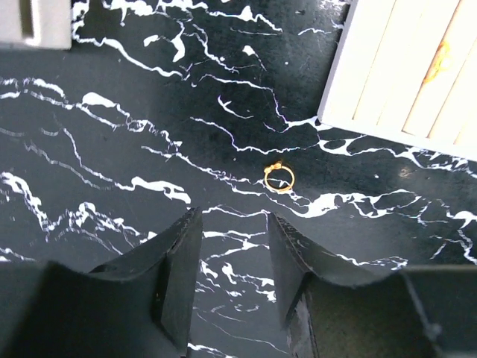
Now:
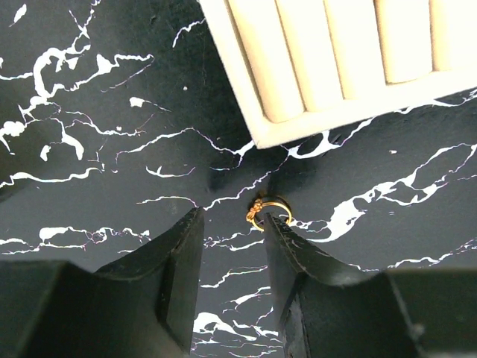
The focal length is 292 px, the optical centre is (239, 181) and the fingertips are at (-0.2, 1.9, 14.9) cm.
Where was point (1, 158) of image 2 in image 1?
[109, 21]
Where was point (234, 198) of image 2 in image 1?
[263, 153]
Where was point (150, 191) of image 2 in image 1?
[208, 114]
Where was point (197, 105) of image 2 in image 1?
[286, 78]
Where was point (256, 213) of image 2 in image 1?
[273, 169]
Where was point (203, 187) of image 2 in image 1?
[248, 133]
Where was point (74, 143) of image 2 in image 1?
[179, 48]
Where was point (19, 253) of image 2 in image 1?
[49, 101]
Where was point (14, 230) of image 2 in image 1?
[64, 80]
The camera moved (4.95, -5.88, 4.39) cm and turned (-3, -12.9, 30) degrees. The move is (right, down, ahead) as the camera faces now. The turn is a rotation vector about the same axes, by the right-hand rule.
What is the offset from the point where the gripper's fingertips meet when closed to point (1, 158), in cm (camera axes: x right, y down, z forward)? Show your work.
Match in image 1: (109, 21)
Lens distortion: small
With the camera's turn undone = (109, 21) rotated by (3, 12.9, -30) degrees = (117, 83)
Disparity in x = 117 − 1 = 116 px
Pixels from centre = 117 − 239 = -122 px
Depth = (focal length × move right − pixels from centre × move ahead) / disparity = (292 × 4.95 − (-122) × 4.39) / 116 = (1445.4 − (-535.58)) / 116 = 1980.98 / 116 = 17.1 cm
Right of the camera ≈ -14.2 cm
Down from the camera ≈ -1.4 cm
From the fingertips = (right, down, depth) − fingertips = (-14.2, -1.4, 17.1) − (-0.2, 1.9, 14.9) = (-14.0, -3.3, 2.2) cm
Would the fingertips close on that exact spot? no
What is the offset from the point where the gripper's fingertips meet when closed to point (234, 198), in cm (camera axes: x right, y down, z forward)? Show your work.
Match in image 1: (263, 153)
Lens distortion: small
With the camera's turn undone = (263, 153) rotated by (3, 12.9, -30) degrees = (306, 111)
Disparity in y = 111 − 198 = -87 px
Pixels from centre = 111 − 181 = -70 px
Depth = (focal length × move down − pixels from centre × move ahead) / disparity = (292 × (-5.88) − (-70) × 4.39) / (-87) = (-1716.96 − (-307.3)) / (-87) = -1409.66 / (-87) = 16.2 cm
Right of the camera = (x − centre x) × depth / focal length = (234 − 239) × 16.2 / 292 = -0.3 cm
Down from the camera = (y − centre y) × depth / focal length = (198 − 181) × 16.2 / 292 = 0.9 cm
From the fingertips = (right, down, depth) − fingertips = (-0.3, 0.9, 16.2) − (-0.2, 1.9, 14.9) = (-0.1, -1.0, 1.3) cm
Would the fingertips close on that exact spot? no
